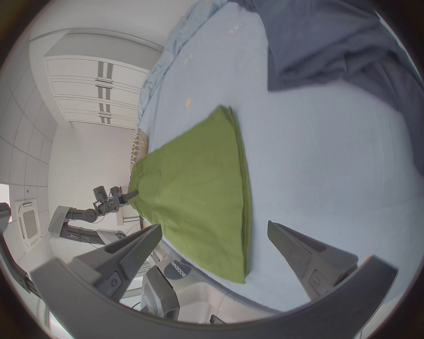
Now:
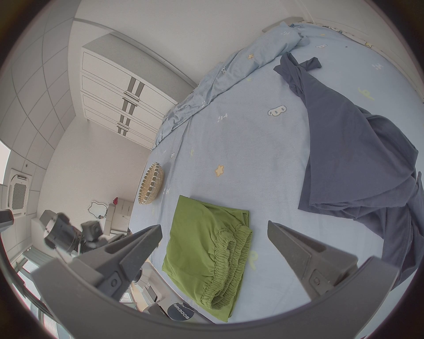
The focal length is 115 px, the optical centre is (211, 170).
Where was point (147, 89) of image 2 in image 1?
[118, 68]
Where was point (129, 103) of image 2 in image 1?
[104, 88]
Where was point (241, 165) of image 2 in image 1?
[205, 86]
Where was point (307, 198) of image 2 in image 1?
[274, 73]
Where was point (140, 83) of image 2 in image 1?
[109, 64]
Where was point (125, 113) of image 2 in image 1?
[103, 100]
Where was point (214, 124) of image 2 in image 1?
[181, 68]
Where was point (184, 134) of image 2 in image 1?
[159, 93]
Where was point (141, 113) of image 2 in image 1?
[118, 94]
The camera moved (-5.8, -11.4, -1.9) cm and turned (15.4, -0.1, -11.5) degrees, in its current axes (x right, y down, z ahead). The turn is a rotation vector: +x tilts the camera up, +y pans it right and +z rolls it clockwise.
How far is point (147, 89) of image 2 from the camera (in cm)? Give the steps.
Match in image 1: (118, 68)
Lens distortion: too large to triangulate
Depth by eye ≈ 107.3 cm
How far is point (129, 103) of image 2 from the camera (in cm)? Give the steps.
Match in image 1: (104, 88)
Lens distortion: too large to triangulate
Depth by eye ≈ 124.8 cm
